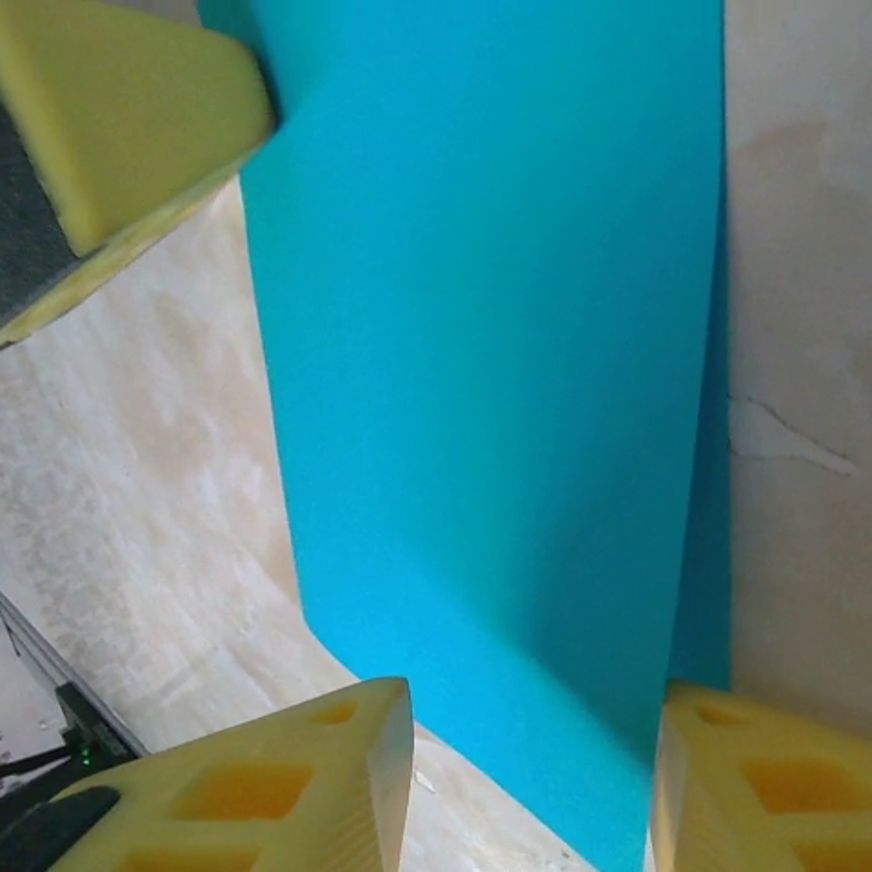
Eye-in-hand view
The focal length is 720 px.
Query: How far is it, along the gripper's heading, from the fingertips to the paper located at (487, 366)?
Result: ~0.029 meters
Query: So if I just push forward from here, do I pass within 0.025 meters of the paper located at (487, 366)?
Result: Nope
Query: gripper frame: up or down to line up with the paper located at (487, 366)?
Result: Up
